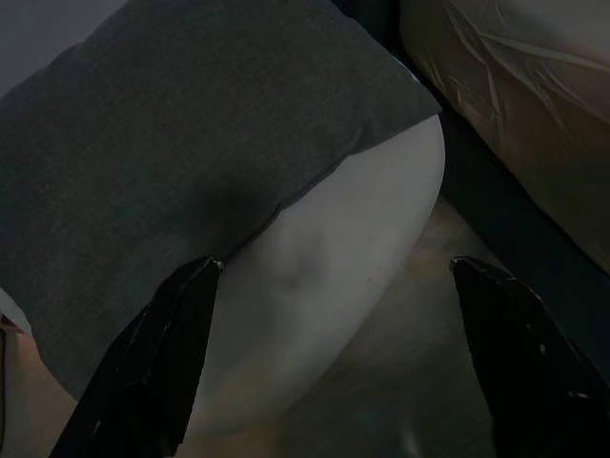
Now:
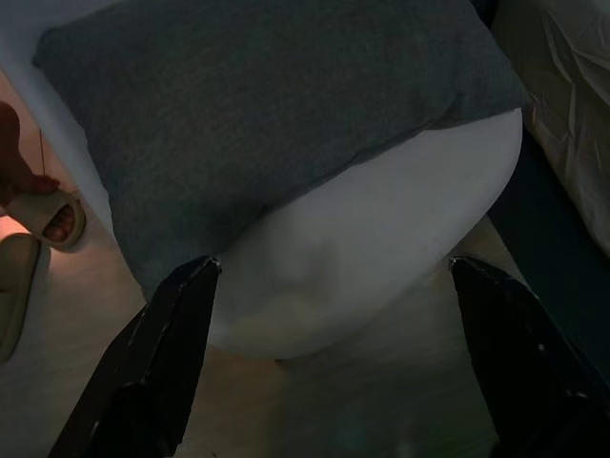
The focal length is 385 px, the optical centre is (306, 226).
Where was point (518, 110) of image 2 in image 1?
[434, 116]
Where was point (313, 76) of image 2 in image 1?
[207, 149]
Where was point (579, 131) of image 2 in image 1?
[503, 108]
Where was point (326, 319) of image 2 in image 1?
[290, 374]
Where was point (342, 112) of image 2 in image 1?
[248, 175]
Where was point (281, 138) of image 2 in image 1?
[191, 221]
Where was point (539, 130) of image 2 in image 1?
[468, 111]
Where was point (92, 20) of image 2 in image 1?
out of view
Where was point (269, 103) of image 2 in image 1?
[168, 190]
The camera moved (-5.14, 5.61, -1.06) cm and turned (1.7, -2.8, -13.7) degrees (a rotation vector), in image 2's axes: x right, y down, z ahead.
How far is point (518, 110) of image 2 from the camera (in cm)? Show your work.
Same point in image 1: (434, 116)
Lens distortion: small
With the camera's turn undone = (434, 116) rotated by (-1.7, 2.8, 13.7) degrees = (476, 162)
Disparity in y = 162 − 110 = 52 px
Pixels from centre = 162 − 226 = -64 px
Depth = (focal length × move down − pixels from centre × move ahead) ÷ disparity = (385 × 5.61 − (-64) × (-1.06)) ÷ 52 = (2159.85 − 67.84) ÷ 52 = 2092.01 ÷ 52 = 40.2 cm
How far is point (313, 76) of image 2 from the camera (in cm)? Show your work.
Same point in image 1: (207, 149)
Lens distortion: small
With the camera's turn undone = (207, 149) rotated by (-1.7, 2.8, 13.7) degrees = (246, 143)
Disparity in x = 246 − 313 = -67 px
Pixels from centre = 246 − 306 = -60 px
Depth = (focal length × move right − pixels from centre × move ahead) ÷ disparity = (385 × (-5.14) − (-60) × (-1.06)) ÷ (-67) = (-1978.9 − 63.6) ÷ (-67) = -2042.5 ÷ (-67) = 30.5 cm
